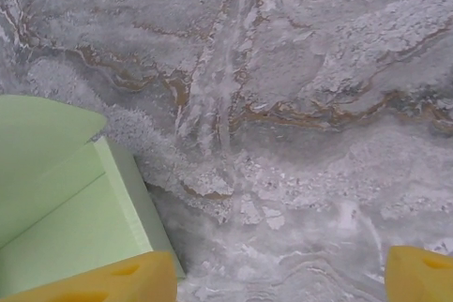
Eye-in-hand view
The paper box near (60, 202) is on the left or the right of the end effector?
left
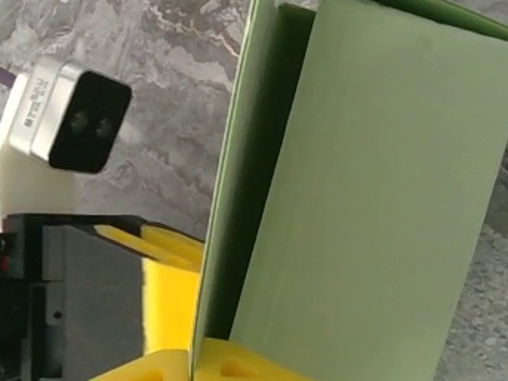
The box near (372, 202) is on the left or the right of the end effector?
right
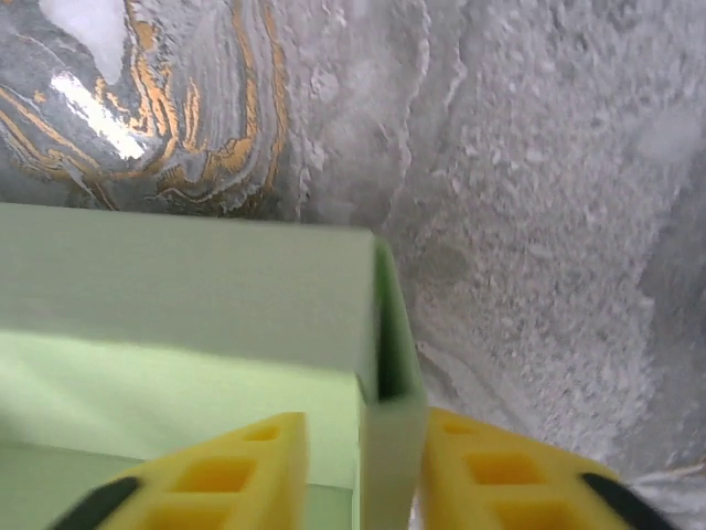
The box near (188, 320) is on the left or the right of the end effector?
left
